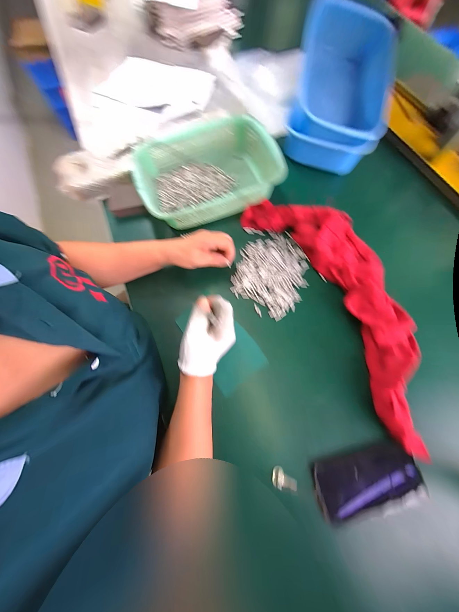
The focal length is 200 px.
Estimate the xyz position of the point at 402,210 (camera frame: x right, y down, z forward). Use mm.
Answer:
(475, -262, 547)

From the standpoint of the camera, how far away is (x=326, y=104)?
0.607 meters

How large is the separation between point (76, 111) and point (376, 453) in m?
1.143

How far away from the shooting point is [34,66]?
1.133m

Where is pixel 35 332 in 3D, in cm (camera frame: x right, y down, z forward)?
(-16.4, 2.2, 16.8)

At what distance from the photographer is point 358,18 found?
1.469 feet

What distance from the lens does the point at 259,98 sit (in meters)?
0.609

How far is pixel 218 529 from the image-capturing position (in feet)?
1.591

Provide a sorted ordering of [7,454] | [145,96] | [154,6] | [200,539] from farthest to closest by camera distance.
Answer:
[154,6] > [145,96] > [200,539] > [7,454]

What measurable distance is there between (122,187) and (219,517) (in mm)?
861

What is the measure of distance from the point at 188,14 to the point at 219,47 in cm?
13.3

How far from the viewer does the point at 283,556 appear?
0.431 meters

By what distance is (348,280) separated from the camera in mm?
392

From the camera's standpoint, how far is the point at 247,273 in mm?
422

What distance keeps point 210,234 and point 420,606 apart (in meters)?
0.759

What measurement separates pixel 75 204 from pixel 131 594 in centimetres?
188.7

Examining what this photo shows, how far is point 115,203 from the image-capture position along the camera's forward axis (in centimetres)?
48.9

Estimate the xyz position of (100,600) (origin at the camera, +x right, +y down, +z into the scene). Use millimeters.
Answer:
(-246, 559, 378)

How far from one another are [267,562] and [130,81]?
4.208 ft

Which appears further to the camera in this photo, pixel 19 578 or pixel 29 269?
pixel 29 269

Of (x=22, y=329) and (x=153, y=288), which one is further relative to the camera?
(x=153, y=288)

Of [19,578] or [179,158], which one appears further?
[179,158]

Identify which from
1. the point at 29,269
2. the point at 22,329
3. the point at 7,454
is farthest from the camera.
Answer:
the point at 29,269
